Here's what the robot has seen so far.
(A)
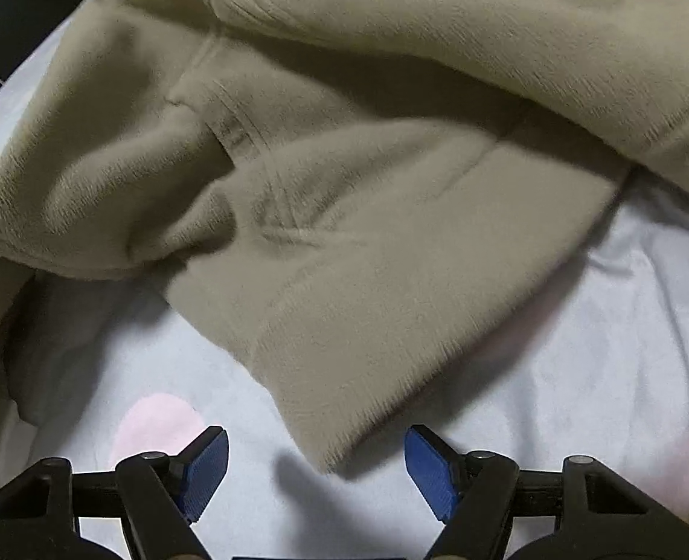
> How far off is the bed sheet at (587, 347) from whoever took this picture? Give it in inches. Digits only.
6.0
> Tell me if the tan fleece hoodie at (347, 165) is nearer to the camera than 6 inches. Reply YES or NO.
NO
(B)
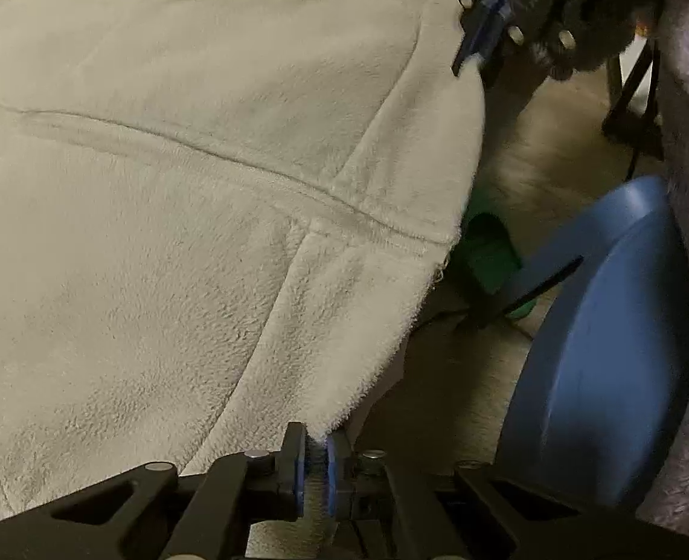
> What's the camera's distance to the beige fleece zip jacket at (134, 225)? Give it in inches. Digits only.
6.5
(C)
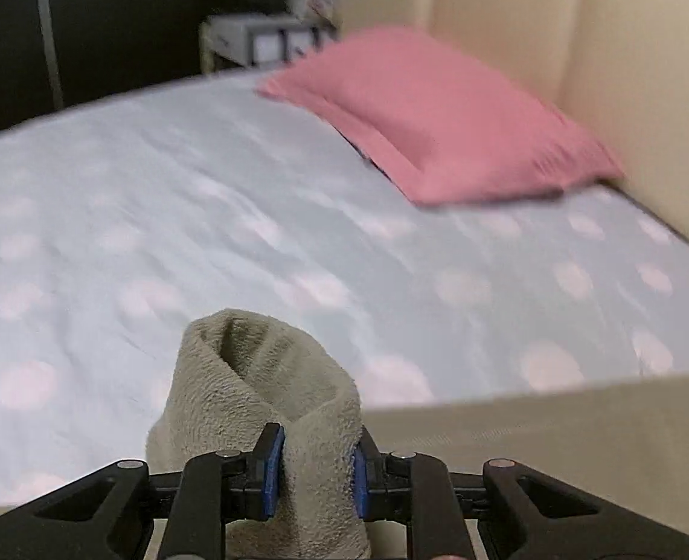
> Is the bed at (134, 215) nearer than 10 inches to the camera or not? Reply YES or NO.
NO
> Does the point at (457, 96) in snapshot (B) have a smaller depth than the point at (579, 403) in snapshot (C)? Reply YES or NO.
YES
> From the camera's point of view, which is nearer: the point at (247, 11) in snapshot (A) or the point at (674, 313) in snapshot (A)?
point at (674, 313) in snapshot (A)
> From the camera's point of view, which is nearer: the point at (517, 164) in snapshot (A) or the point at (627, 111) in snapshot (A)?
point at (627, 111) in snapshot (A)
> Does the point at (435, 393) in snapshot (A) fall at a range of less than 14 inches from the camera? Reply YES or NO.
YES
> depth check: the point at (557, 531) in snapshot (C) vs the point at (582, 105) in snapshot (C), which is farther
point at (582, 105) in snapshot (C)
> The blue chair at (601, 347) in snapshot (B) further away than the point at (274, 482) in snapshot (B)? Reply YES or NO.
YES
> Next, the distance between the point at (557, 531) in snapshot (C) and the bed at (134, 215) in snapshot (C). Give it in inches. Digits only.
25.6
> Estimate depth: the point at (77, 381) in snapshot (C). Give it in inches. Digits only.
14.4
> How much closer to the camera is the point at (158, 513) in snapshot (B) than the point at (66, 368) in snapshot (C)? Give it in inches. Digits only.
12.0
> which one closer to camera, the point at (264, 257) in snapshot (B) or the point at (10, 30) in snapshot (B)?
point at (264, 257) in snapshot (B)
